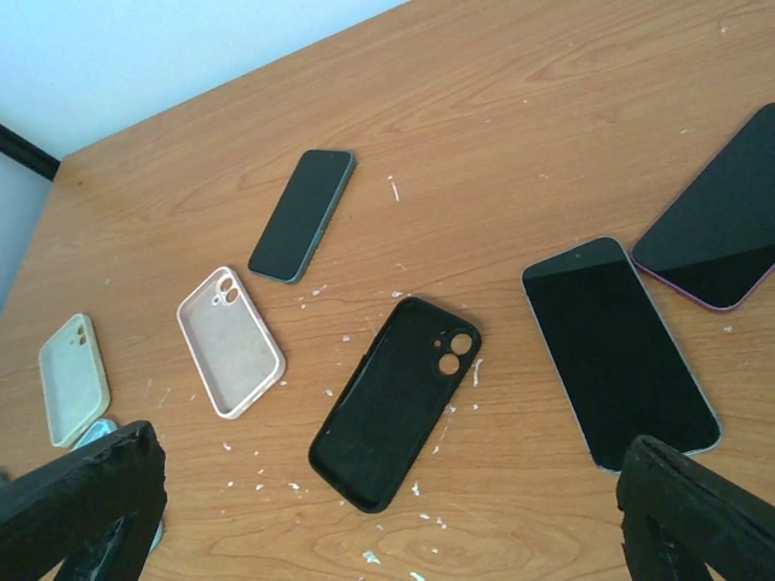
Which side, left or right, should the arm veer to deliberately nudge the dark phone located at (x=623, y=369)?
Answer:
right
To back away from the dark phone, should the gripper move toward the left or right side of the image?
Answer:
left
